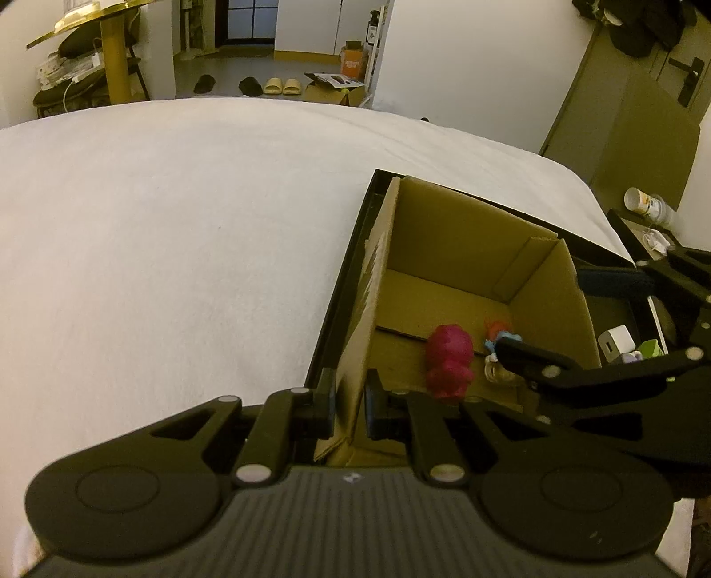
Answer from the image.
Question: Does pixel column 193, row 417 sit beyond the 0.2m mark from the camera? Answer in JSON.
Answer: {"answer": false}

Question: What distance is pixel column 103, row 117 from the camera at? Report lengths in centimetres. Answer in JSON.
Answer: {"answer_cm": 47.4}

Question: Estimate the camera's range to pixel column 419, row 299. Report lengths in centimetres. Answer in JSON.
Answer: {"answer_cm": 28.6}

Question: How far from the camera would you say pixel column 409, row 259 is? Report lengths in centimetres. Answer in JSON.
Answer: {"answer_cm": 29.1}

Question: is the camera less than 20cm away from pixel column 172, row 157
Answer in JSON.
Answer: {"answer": false}

